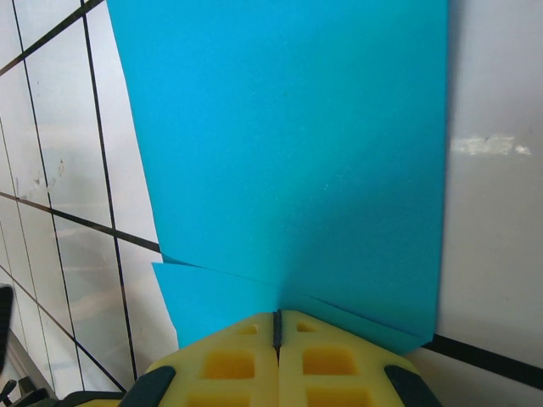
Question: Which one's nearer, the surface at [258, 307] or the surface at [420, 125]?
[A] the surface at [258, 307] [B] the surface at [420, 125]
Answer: [B] the surface at [420, 125]

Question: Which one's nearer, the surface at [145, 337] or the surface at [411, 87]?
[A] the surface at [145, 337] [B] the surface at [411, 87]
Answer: [B] the surface at [411, 87]

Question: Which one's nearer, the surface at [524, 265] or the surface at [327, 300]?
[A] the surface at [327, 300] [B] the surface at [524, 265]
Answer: [B] the surface at [524, 265]

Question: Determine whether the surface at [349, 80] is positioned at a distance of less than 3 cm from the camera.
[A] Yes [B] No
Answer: [B] No

